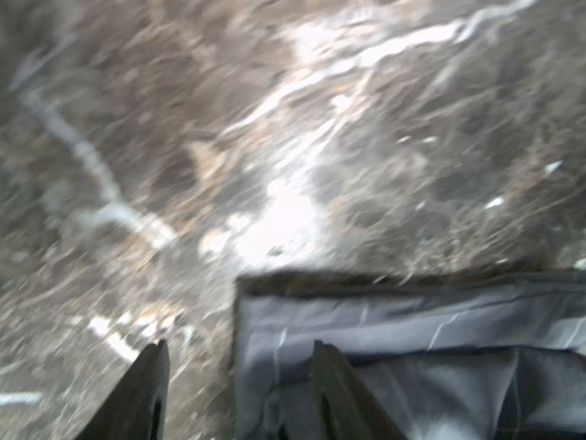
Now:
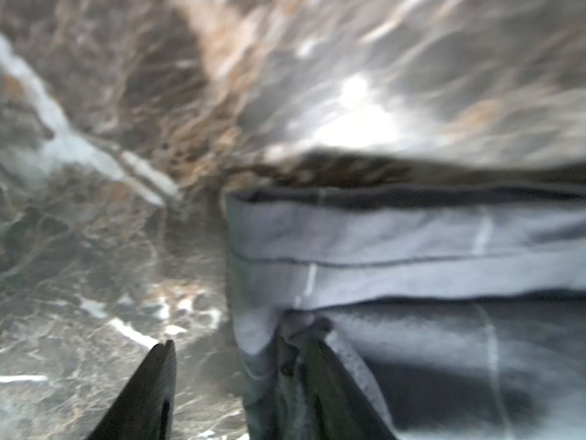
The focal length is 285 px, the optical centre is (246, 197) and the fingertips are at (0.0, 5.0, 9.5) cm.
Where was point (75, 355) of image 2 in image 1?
[72, 372]
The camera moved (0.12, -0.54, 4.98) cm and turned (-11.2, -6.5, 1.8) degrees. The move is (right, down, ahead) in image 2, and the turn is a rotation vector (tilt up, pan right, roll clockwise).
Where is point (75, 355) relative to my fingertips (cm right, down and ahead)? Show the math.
In image 1: (72, 372)
Lens distortion: small
Without the rotation = (72, 372) rotated by (11.2, 6.5, -1.8) degrees = (131, 300)
Disparity in x = 131 − 75 = 56 px
Pixels from centre = 131 − 246 = -115 px
Depth = (focal length × move right − pixels from centre × move ahead) / disparity = (285 × 0.12 − (-115) × 4.98) / 56 = (34.2 − (-572.7)) / 56 = 606.9 / 56 = 10.8 cm
Right of the camera ≈ -6.5 cm
Down from the camera ≈ 5.6 cm
Offset = (right, down, depth) − fingertips = (-6.5, 5.6, 10.8) − (0.0, 5.0, 9.5) = (-6.5, 0.6, 1.3) cm
Would the fingertips close on that exact spot? no
